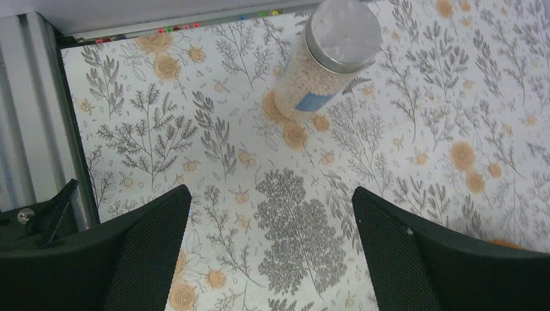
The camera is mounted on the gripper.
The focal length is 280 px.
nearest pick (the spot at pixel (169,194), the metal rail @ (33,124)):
spot at pixel (169,194)
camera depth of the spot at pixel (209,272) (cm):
30.7
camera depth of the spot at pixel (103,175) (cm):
29.9
